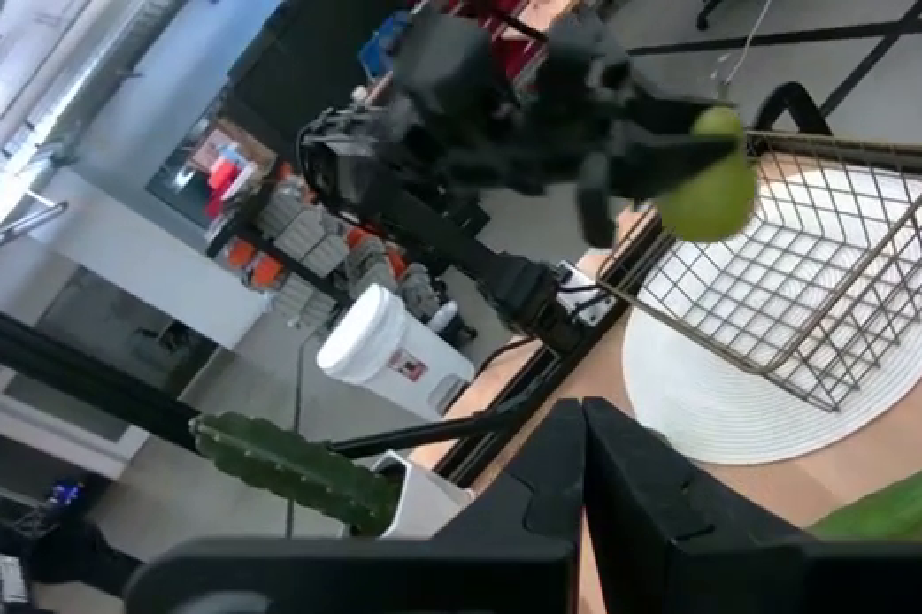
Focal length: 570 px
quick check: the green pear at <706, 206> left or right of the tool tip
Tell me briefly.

Right, as far as I can tell.

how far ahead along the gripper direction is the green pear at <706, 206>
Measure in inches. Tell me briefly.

12.5 inches more.

